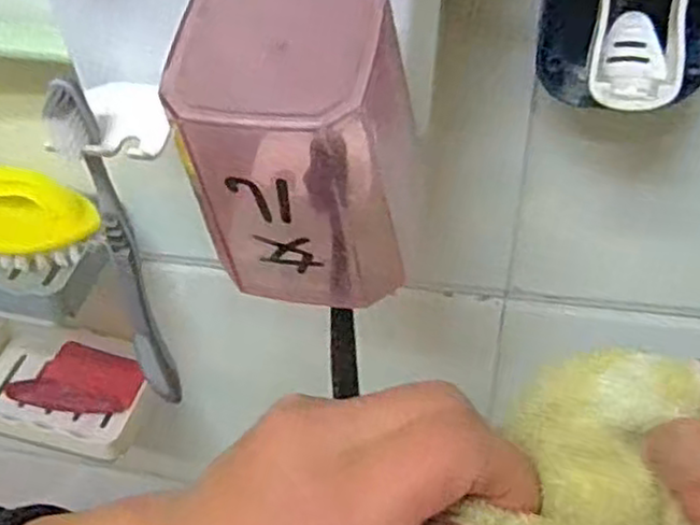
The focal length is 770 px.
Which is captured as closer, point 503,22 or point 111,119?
point 111,119

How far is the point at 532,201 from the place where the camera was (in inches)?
15.82

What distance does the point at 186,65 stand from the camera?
0.202 meters

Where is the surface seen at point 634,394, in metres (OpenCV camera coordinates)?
(0.077, 0.036, 0.213)

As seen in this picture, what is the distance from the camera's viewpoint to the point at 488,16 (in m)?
0.333

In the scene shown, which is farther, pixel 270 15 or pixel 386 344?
pixel 386 344

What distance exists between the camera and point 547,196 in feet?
1.307

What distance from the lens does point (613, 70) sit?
11.37 inches

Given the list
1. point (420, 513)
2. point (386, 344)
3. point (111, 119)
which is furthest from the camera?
point (386, 344)

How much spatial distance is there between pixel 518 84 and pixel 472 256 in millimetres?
110

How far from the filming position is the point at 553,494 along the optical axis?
215 mm

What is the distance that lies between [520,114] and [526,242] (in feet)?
0.274

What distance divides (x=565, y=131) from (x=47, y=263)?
0.282 meters

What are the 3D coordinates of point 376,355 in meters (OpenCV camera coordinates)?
(0.017, 0.059, 0.486)

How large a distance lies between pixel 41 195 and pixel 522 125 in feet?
0.839

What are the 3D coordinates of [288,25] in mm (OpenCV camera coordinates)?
(-16, -64, 205)

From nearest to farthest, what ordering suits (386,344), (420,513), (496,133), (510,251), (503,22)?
(420,513) → (503,22) → (496,133) → (510,251) → (386,344)

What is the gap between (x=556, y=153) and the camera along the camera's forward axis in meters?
0.377

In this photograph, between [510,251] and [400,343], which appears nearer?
[510,251]

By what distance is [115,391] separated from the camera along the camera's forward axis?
1.723ft

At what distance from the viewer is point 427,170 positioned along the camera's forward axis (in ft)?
1.269

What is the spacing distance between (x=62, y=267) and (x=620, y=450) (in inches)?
12.69

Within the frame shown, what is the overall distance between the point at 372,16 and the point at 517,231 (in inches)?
9.29
